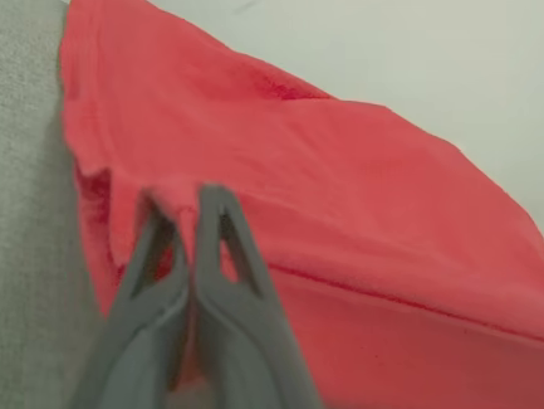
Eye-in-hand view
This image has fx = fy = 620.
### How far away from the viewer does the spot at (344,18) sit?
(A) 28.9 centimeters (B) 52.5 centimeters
B

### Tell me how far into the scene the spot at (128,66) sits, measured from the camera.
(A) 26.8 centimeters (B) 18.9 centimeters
A

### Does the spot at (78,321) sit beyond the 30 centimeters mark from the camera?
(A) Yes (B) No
B

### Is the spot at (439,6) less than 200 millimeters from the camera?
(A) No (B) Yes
A

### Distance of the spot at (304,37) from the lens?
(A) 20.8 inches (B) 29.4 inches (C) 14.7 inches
A

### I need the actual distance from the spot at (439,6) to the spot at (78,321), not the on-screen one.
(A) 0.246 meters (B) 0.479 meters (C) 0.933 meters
B

